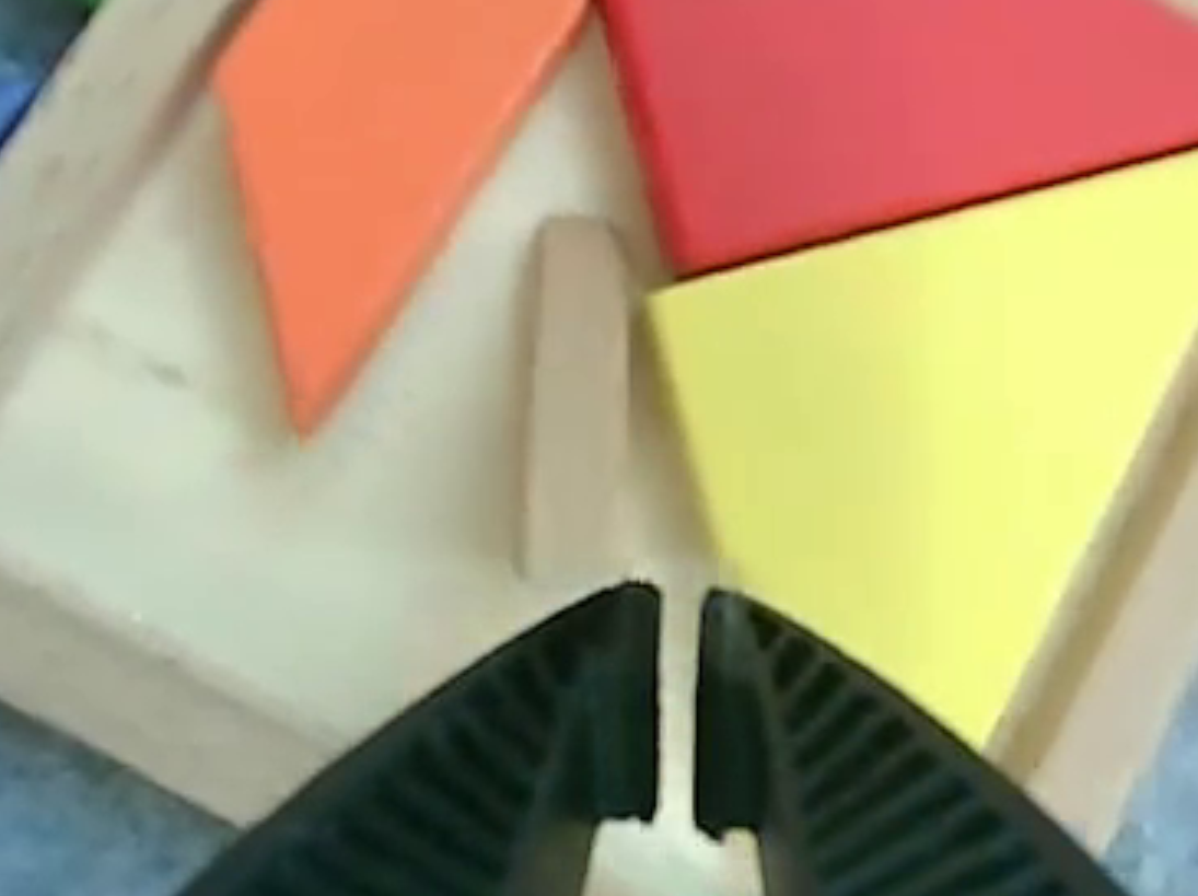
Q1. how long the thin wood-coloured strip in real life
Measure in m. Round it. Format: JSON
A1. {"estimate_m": 0.04}

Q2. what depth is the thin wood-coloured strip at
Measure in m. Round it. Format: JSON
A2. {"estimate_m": 0.14}

